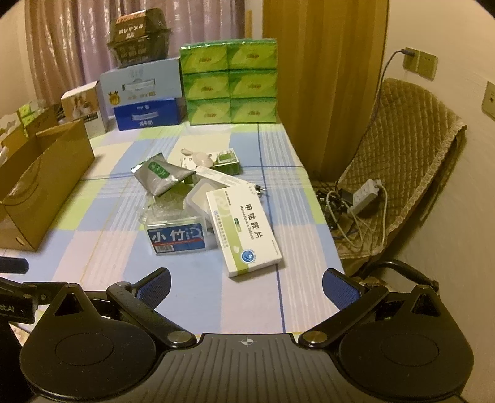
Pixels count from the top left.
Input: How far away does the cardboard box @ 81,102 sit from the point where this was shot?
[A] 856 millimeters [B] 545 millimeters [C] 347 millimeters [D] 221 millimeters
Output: [B] 545 millimeters
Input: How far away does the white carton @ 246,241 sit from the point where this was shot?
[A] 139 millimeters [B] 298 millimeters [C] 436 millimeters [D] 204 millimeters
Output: [B] 298 millimeters
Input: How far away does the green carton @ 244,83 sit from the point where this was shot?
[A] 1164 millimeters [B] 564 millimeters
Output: [B] 564 millimeters
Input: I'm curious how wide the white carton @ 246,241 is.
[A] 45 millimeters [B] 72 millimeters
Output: [B] 72 millimeters
